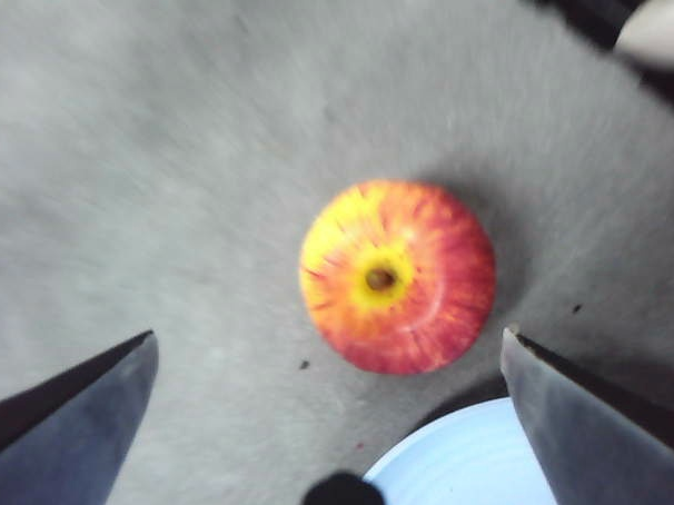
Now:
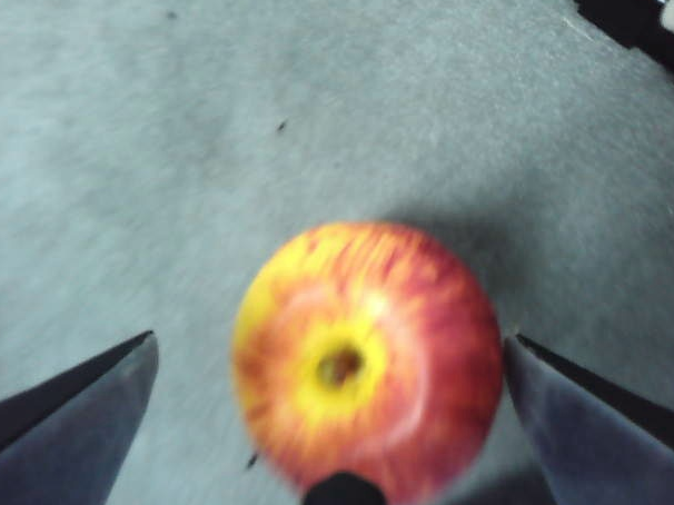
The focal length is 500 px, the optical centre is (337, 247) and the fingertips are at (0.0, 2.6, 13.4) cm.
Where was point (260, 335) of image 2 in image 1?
[325, 254]
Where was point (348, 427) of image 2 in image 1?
[387, 315]
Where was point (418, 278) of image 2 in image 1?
[438, 217]
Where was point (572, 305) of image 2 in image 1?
[554, 249]
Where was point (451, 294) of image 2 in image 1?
[460, 228]
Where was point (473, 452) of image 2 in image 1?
[473, 334]
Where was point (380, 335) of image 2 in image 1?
[410, 253]
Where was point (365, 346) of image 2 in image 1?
[400, 262]
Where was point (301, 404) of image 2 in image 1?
[354, 300]
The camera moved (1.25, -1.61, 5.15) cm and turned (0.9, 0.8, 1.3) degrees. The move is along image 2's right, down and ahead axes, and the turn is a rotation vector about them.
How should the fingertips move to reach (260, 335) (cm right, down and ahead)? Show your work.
Match in image 1: (325, 254)
Lens distortion: small
With the camera's turn undone = (325, 254) rotated by (-0.9, -0.8, -1.3) degrees = (318, 262)
Parallax in y = 262 - 335 = -73 px
Pixels from centre = 262 - 247 = 15 px
Depth = (focal length × move down - pixels from centre × move ahead) / parallax = (500 × (-1.61) - 15 × 5.15) / (-73) = (-805 - 77.25) / (-73) = -882.25 / (-73) = 12.1 cm
Right of the camera = (x - centre x) × depth / focal length = (260 - 337) × 12.1 / 500 = -1.9 cm
Down from the camera = (y - centre y) × depth / focal length = (335 - 247) × 12.1 / 500 = 2.1 cm
From the fingertips = (right, down, depth) - fingertips = (-1.9, 2.1, 12.1) - (0.0, 2.6, 13.4) = (-1.9, -0.5, -1.3) cm
If I closed now, would that point be between the fingertips? yes
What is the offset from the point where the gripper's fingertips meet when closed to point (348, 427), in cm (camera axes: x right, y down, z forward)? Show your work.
Match in image 1: (387, 315)
Lens distortion: small
With the camera's turn undone = (387, 315) rotated by (-0.9, -0.8, -1.3) degrees = (382, 322)
Parallax in y = 322 - 427 = -105 px
Pixels from centre = 322 - 247 = 75 px
Depth = (focal length × move down - pixels from centre × move ahead) / parallax = (500 × (-1.61) - 75 × 5.15) / (-105) = (-805 - 386.25) / (-105) = -1191.25 / (-105) = 11.3 cm
Right of the camera = (x - centre x) × depth / focal length = (348 - 337) × 11.3 / 500 = 0.2 cm
Down from the camera = (y - centre y) × depth / focal length = (427 - 247) × 11.3 / 500 = 4.1 cm
From the fingertips = (right, down, depth) - fingertips = (0.2, 4.1, 11.3) - (0.0, 2.6, 13.4) = (0.2, 1.5, -2.1) cm
If I closed now, would that point be between the fingertips? yes
